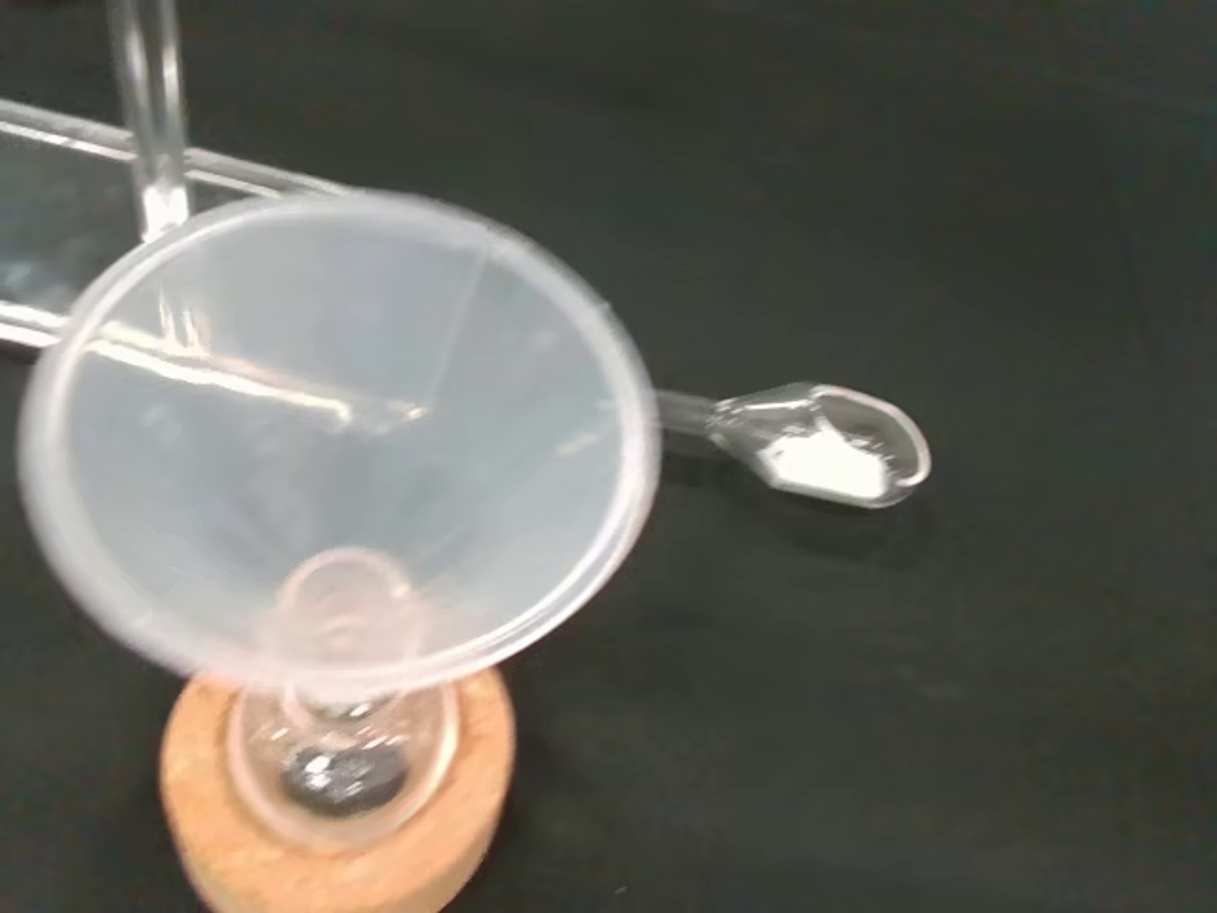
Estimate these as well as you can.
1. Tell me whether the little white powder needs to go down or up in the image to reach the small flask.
down
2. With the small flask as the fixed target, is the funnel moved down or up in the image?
down
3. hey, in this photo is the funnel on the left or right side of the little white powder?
left
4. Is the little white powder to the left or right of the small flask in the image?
right
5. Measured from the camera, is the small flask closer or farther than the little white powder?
closer
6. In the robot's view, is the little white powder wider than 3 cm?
no
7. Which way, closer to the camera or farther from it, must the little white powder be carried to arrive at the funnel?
closer
